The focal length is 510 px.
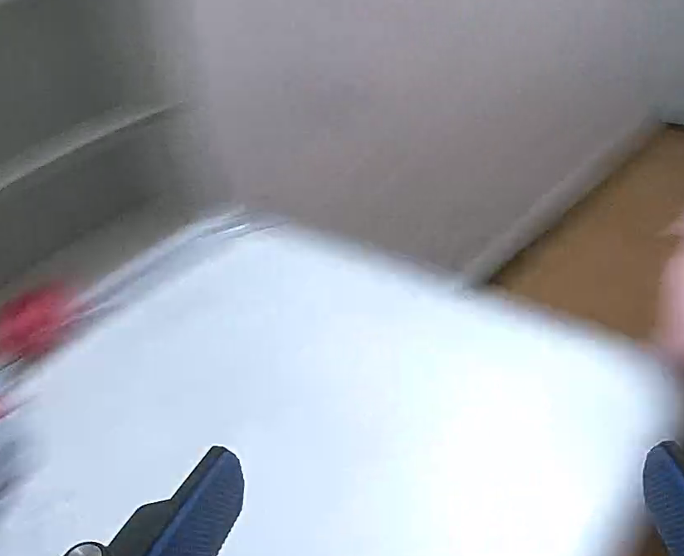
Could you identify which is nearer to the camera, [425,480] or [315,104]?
[425,480]

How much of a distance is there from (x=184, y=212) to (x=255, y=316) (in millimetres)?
229

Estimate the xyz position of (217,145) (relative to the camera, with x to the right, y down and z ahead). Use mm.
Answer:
(-174, -181, 673)

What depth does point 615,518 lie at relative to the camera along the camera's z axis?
7.46 inches

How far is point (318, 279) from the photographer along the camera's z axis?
0.399 meters

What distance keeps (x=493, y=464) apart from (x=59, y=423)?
28.4cm

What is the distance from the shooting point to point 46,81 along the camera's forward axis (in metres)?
0.469

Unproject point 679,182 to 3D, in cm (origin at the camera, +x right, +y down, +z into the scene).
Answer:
(149.5, -46.8, 191.3)

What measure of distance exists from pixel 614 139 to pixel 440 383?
198.6 centimetres

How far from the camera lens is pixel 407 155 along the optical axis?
3.189 ft

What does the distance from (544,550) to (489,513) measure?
1.27 inches

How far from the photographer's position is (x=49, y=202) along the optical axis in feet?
1.709

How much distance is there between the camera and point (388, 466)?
242mm

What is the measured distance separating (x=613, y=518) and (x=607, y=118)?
1.908m

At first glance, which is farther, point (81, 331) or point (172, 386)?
point (81, 331)

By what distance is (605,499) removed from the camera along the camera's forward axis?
0.653 feet

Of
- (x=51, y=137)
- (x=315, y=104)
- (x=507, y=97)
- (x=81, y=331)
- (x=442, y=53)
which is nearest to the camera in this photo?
(x=81, y=331)

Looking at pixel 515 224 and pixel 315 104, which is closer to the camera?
pixel 315 104

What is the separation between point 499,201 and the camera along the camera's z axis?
129.4 centimetres

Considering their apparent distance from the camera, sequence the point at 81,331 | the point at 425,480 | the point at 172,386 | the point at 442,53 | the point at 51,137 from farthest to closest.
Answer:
1. the point at 442,53
2. the point at 51,137
3. the point at 81,331
4. the point at 172,386
5. the point at 425,480

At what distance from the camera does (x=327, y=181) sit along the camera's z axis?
844 millimetres

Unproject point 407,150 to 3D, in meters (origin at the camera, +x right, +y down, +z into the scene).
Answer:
(0.121, -0.249, 0.969)

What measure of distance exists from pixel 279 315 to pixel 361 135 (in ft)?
1.897
